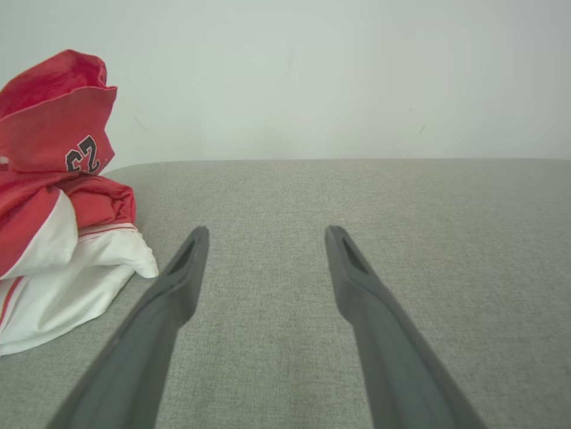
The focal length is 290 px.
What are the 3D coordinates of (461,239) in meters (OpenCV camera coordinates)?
(0.165, 0.024, 0.277)

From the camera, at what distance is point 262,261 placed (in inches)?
9.96

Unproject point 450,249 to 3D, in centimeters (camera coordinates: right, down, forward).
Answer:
(14.9, 3.2, 26.6)

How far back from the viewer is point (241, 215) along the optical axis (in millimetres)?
310

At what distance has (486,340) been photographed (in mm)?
199

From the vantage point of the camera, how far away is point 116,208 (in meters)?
0.261

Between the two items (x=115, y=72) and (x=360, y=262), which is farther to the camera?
(x=115, y=72)

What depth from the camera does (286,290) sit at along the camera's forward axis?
0.751 feet

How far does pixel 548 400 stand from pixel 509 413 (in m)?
0.029

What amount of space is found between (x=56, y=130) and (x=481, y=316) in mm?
338

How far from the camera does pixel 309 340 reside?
19.7 centimetres

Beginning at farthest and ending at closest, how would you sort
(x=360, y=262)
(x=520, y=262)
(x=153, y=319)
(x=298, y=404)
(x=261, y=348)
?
(x=520, y=262)
(x=261, y=348)
(x=298, y=404)
(x=360, y=262)
(x=153, y=319)

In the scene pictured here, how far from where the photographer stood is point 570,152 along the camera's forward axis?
2.086 ft

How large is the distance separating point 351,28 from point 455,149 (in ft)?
1.077

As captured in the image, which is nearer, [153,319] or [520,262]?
[153,319]

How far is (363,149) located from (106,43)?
1.789 feet

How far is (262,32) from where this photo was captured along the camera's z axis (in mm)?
518

